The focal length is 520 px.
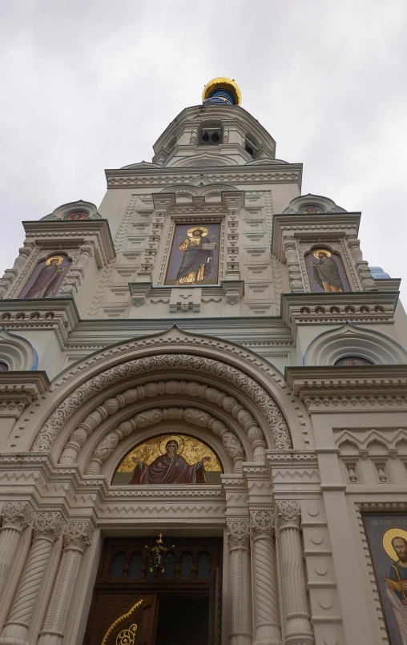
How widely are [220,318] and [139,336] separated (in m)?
1.49

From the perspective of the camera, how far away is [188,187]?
13.6 metres

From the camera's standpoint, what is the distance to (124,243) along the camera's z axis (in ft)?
40.7

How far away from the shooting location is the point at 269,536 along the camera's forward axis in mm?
6695

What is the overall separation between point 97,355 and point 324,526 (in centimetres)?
457

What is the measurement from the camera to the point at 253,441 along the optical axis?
7.79 meters

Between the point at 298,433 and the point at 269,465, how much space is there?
669mm

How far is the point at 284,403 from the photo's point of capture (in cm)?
778

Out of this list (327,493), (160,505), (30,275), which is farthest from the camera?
(30,275)

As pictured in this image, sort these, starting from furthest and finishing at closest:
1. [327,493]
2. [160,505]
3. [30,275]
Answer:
[30,275] > [160,505] > [327,493]

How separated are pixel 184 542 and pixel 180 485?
814 millimetres

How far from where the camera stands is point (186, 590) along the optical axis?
7117 millimetres

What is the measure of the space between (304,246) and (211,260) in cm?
202

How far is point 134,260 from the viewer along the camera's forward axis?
38.9 feet

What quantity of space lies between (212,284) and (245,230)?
7.58 feet

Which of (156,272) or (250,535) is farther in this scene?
(156,272)

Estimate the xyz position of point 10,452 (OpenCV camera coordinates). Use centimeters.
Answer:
(-273, 184, 736)

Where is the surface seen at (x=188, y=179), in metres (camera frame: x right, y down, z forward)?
(-0.42, -4.02, 14.58)

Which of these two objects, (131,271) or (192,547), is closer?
(192,547)

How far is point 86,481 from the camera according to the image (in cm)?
777

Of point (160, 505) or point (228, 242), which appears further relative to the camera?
point (228, 242)

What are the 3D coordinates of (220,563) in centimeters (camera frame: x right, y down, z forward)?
(24, 342, 738)

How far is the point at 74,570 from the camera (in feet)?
22.6
